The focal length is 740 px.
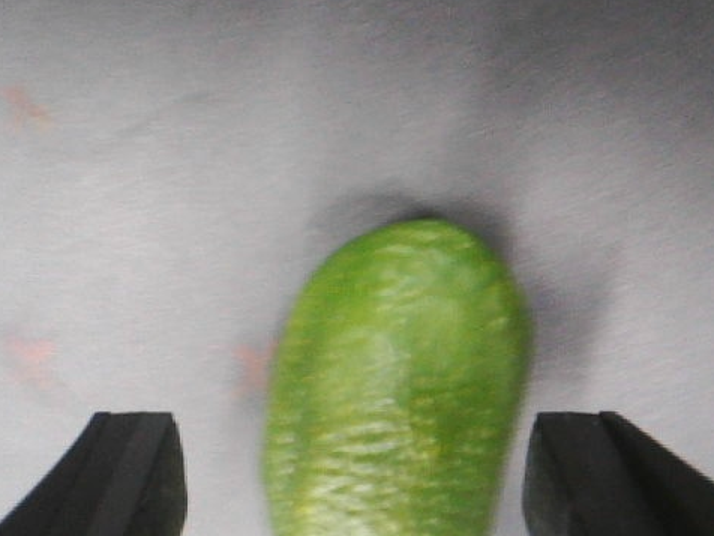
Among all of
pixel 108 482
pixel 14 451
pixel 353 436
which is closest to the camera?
pixel 108 482

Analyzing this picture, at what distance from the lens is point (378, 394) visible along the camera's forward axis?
0.452ft

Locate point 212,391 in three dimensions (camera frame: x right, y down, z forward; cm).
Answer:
(-3.5, 2.9, 17.7)

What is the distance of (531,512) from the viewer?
0.114 metres

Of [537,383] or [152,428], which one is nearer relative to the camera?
[152,428]

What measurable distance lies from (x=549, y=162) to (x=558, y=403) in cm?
5.2

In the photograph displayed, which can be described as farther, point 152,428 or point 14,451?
point 14,451

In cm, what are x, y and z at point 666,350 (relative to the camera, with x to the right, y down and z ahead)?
(6.8, 1.8, 16.5)

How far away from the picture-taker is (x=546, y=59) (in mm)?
153

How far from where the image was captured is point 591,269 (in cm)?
16.5

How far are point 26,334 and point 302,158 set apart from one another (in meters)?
0.078

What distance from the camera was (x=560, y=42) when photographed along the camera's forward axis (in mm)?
151

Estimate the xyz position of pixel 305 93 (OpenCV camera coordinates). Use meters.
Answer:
(-0.011, -0.038, 0.161)

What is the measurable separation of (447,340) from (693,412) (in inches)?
2.62

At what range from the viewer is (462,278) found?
0.142 metres

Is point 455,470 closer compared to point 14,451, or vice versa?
point 455,470

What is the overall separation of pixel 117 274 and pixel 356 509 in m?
0.078

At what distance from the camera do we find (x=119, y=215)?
169mm

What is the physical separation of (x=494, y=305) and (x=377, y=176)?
4.1cm

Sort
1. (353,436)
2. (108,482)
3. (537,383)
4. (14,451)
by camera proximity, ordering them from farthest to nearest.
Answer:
(14,451), (537,383), (353,436), (108,482)

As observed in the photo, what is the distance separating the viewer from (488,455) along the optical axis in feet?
0.476

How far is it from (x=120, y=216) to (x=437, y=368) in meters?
0.081

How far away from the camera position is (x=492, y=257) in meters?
0.148
